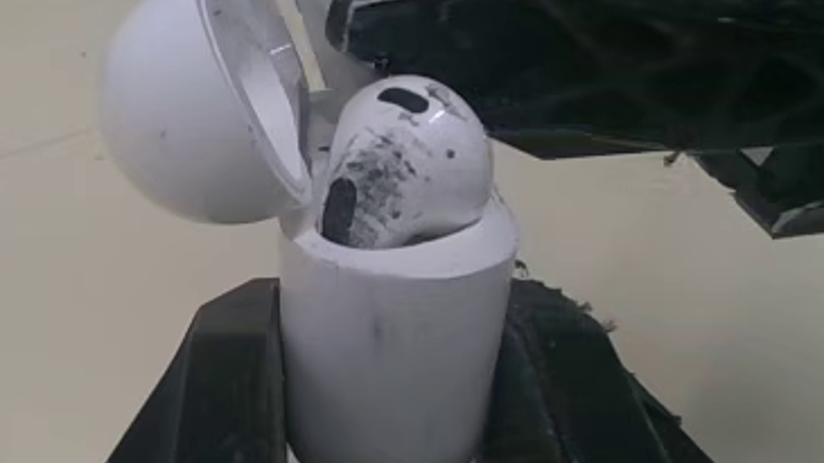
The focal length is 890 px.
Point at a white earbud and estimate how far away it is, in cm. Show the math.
Pixel: (409, 163)
Endpoints: (405, 77), (405, 245)
Apparent size = 245 − 77 = 168 px
True size ≈ 1.4 cm
Depth = focal length × true size / apparent size = 890 × 1.4 / 168 = 7.4 cm
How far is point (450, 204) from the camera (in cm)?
7.2
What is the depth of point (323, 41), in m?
0.089
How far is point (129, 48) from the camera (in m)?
0.070
